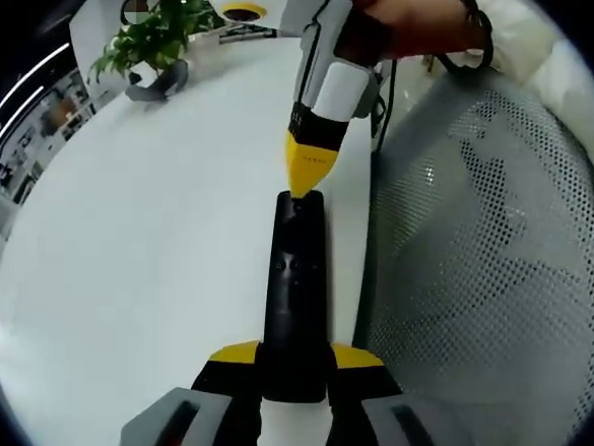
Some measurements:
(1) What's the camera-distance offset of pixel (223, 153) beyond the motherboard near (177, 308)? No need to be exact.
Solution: Not in this picture
(2) Point to a remote control, then give the depth in cm.
Solution: (293, 301), 11 centimeters
(3) How much is the distance from pixel (177, 330) to the white table near (135, 240)? No need to be exact.
Solution: About 11 centimeters
